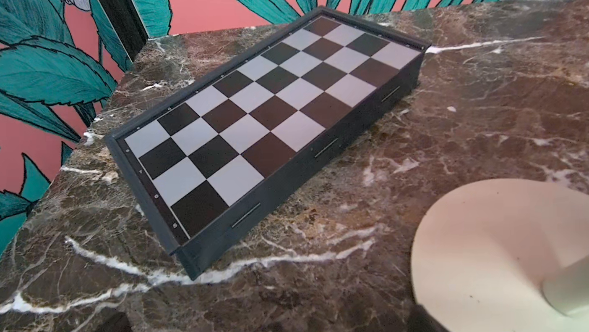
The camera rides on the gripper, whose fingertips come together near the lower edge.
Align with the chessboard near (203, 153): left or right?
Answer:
left
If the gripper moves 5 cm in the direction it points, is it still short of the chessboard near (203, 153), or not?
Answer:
yes
